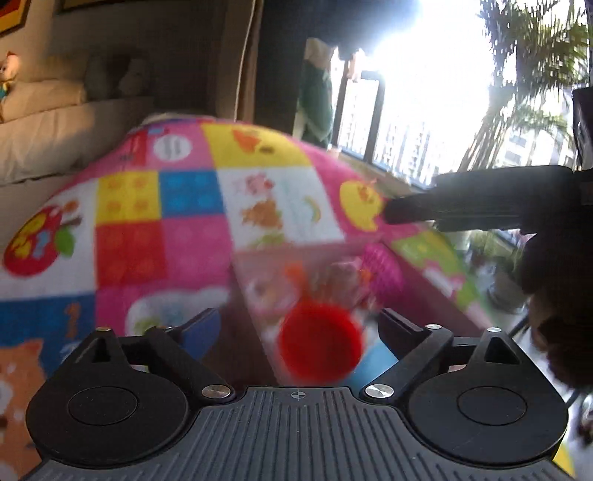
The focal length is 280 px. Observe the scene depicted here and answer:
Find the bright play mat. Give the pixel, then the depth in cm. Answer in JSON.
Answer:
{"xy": [185, 207], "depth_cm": 37.8}

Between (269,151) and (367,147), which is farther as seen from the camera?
(367,147)

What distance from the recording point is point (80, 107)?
730 millimetres

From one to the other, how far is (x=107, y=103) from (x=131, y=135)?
0.633 metres

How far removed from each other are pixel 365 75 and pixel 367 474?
2925mm

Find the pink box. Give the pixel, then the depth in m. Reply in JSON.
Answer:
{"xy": [415, 292], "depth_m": 0.287}

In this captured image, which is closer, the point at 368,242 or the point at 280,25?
the point at 368,242

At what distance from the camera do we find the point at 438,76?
5.572 ft

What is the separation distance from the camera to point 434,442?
0.135 ft

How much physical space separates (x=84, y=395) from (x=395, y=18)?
85.07 inches

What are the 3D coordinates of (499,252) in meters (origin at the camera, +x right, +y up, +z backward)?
(1.221, -0.049, -1.353)

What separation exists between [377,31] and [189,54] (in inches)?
47.34

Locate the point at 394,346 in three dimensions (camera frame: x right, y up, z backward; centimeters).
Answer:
(4.6, -4.8, -11.9)

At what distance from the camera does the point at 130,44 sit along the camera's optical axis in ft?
2.627

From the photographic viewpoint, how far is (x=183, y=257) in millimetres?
340

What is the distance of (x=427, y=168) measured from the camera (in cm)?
213.2

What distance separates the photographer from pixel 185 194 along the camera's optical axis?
1.278 feet

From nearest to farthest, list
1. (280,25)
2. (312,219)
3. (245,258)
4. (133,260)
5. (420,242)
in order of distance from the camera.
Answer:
1. (245,258)
2. (133,260)
3. (312,219)
4. (420,242)
5. (280,25)

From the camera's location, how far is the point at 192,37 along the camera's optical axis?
92.1 cm

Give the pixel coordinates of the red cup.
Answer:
(320, 346)
